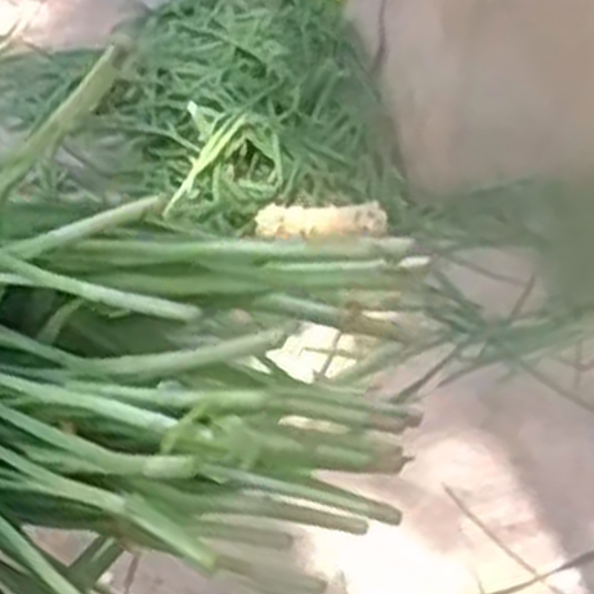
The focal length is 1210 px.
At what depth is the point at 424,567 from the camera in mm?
910

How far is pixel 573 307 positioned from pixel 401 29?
0.328m

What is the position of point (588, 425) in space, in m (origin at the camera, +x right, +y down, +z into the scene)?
(0.241, 0.108, 1.018)

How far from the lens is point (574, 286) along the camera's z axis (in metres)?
1.158

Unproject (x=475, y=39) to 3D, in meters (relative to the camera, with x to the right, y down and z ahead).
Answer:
(0.163, -0.237, 1.161)

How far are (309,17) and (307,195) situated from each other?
0.199 metres

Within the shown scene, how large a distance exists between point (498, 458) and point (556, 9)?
42.3 centimetres

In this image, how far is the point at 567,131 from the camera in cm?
124.3

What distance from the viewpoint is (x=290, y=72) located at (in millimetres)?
1253

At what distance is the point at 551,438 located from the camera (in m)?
1.002

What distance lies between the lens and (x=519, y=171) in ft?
4.120

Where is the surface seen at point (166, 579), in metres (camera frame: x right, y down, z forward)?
(-0.099, 0.215, 0.903)

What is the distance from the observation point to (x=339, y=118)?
125.5 cm

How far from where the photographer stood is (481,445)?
3.253 feet

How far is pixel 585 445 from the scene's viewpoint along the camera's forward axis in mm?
998

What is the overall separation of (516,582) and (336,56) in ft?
1.975

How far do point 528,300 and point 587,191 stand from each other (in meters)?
0.171
